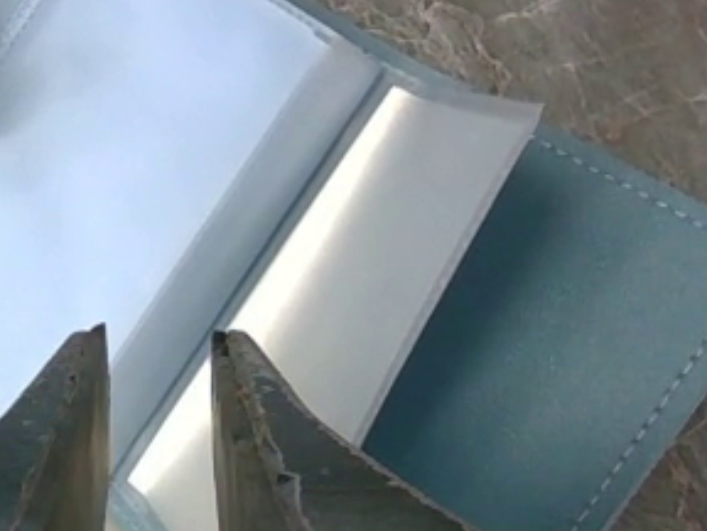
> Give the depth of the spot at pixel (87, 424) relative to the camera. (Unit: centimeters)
10.9 cm.
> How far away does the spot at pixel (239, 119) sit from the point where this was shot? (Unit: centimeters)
19.0 cm.
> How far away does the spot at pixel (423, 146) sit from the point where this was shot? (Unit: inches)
7.4 in.
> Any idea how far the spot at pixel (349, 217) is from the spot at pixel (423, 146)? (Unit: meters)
0.018 m.
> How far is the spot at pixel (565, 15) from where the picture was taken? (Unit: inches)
8.0 in.
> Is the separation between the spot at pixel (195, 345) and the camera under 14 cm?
No.
